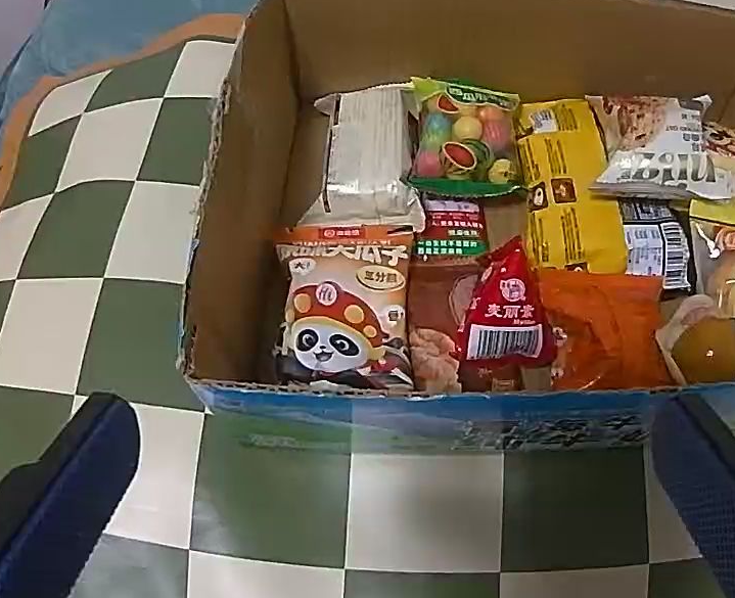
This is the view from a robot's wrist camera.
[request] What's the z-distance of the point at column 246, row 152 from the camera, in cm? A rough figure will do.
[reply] 32 centimetres
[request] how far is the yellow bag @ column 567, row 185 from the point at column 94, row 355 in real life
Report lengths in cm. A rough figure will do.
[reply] 30 centimetres
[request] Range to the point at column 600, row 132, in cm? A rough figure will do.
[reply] 37 centimetres
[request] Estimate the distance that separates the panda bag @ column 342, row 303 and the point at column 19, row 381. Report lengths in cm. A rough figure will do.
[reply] 21 centimetres
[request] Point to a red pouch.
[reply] column 506, row 313
